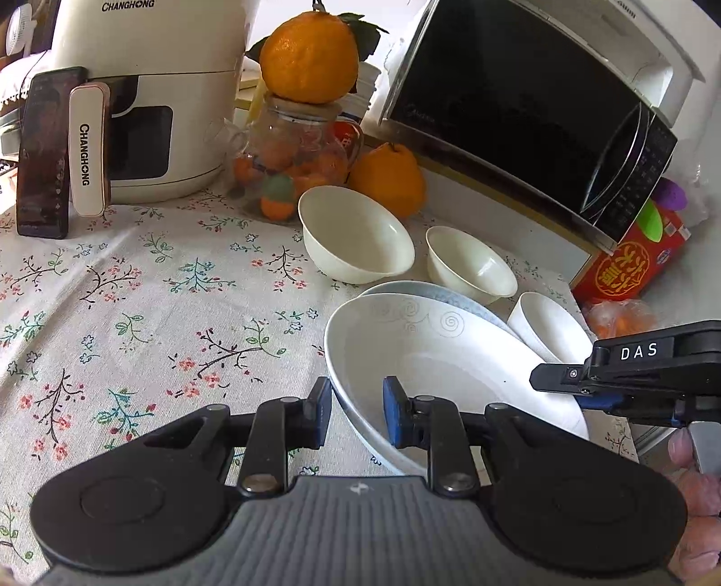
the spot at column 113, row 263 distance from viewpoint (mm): 217
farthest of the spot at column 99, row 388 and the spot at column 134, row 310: spot at column 134, row 310
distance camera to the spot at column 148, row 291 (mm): 214
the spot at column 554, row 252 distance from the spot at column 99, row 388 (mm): 641
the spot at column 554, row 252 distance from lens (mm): 519
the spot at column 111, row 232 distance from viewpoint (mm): 239
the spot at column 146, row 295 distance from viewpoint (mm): 211
